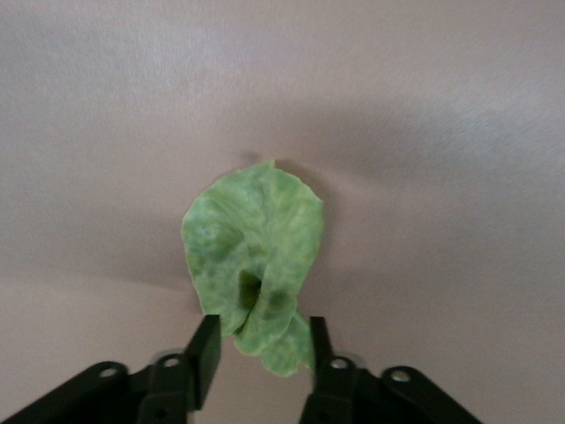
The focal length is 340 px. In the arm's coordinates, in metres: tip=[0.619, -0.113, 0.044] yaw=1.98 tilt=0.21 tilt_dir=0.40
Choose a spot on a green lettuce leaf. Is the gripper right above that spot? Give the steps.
Green lettuce leaf: at (253, 227)
Going straight down, the gripper lands at: (265, 323)
Offset right in the image ~ -0.006 m
Offset up in the image ~ 0.049 m
Image right, in the arm's axes = (cos(yaw), sin(yaw)) = (cos(1.98), sin(1.98)) = (-0.398, 0.917)
Image up, in the arm's axes = (-sin(yaw), cos(yaw)) = (-0.917, -0.398)
Move = offset right * image right + offset up * image up = -0.006 * (-0.398, 0.917) + 0.049 * (-0.917, -0.398) = (-0.043, -0.025) m
Goal = tip + move = (0.619, -0.113) + (-0.043, -0.025) = (0.576, -0.138) m
Distance to move = sqrt((-0.043)**2 + (-0.025)**2) = 0.050 m
Lined up (within 0.02 m)? 0.050 >= 0.02, so no
